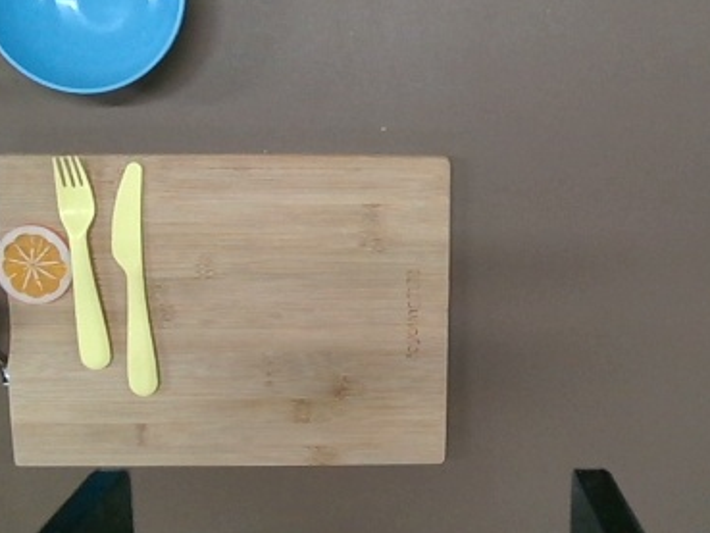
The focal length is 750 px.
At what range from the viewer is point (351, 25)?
53.1 cm

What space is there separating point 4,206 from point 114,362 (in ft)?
0.456

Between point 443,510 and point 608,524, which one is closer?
point 608,524

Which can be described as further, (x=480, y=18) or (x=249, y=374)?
(x=249, y=374)

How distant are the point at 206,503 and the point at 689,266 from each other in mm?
423

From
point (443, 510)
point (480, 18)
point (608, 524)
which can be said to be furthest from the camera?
point (443, 510)

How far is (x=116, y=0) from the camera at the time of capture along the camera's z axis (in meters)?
0.523

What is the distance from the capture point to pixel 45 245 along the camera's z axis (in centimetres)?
55.5

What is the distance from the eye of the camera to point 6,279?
56.1 centimetres

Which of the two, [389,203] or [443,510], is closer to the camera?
[389,203]

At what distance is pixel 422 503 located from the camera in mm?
611

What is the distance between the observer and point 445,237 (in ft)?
1.808

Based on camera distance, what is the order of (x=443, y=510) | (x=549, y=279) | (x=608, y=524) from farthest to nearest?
(x=443, y=510), (x=549, y=279), (x=608, y=524)

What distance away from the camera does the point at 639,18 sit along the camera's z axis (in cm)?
52.5

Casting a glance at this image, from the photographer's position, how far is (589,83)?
0.536 metres

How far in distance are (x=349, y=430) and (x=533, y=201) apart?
0.739 feet

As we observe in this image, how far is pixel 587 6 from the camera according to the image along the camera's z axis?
0.524 m

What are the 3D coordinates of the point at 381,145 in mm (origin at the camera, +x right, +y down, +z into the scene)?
(21, -91, 549)

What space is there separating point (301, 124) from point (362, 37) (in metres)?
0.078

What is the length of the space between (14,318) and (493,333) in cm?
36.0

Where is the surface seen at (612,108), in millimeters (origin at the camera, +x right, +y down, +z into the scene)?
(193, -118, 540)

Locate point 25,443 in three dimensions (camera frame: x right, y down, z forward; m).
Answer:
(-0.250, 0.133, 0.594)

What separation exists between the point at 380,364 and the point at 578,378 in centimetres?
15.7
